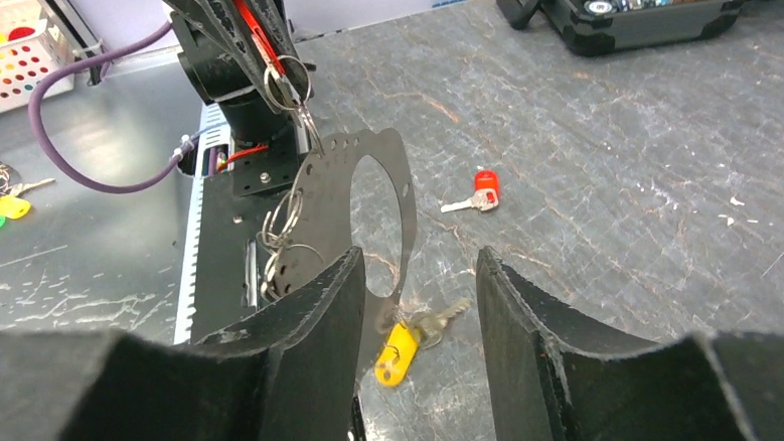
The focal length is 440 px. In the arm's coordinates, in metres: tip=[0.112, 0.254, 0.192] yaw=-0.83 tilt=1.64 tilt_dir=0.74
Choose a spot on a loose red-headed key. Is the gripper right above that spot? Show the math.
Loose red-headed key: at (484, 188)
Going straight down, the gripper lands at: (450, 421)
Offset right in the picture ≈ 0.040 m
Offset up in the picture ≈ 0.203 m
Picture right, in the arm's axes = (cos(yaw), sin(yaw)) = (cos(-0.83), sin(-0.83)) = (0.675, -0.738)
Picture up, in the arm's axes = (-sin(yaw), cos(yaw)) = (0.738, 0.675)
Move = offset right * picture right + offset up * picture up = 0.040 * (0.675, -0.738) + 0.203 * (0.738, 0.675) = (0.177, 0.108) m
Target = tip + move = (0.112, 0.254) + (0.177, 0.108) = (0.289, 0.362) m
Distance to move = sqrt(0.177^2 + 0.108^2) = 0.207 m
Lined up (within 0.02 m)? 0.207 >= 0.02, so no
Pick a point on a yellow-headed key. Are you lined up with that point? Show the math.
Yellow-headed key: at (396, 352)
Going straight down, the gripper lands at: (450, 421)
Offset right in the picture ≈ -0.036 m
Offset up in the picture ≈ 0.044 m
Picture right, in the arm's axes = (cos(yaw), sin(yaw)) = (cos(-0.83), sin(-0.83)) = (0.675, -0.738)
Picture up, in the arm's axes = (-sin(yaw), cos(yaw)) = (0.738, 0.675)
Move = offset right * picture right + offset up * picture up = -0.036 * (0.675, -0.738) + 0.044 * (0.738, 0.675) = (0.008, 0.056) m
Target = tip + move = (0.112, 0.254) + (0.008, 0.056) = (0.120, 0.310) m
Distance to move = sqrt(0.008^2 + 0.056^2) = 0.057 m
Lined up (within 0.02 m)? 0.057 >= 0.02, so no
